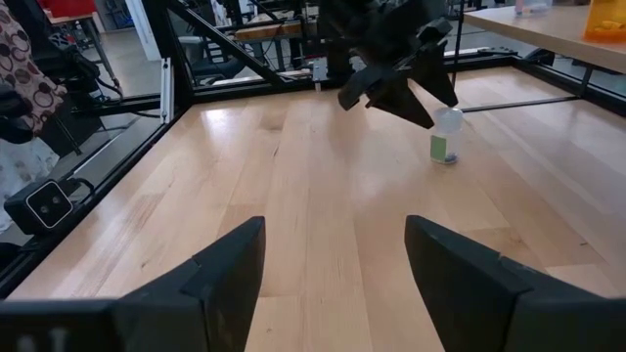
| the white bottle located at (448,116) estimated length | 0.06 m. |
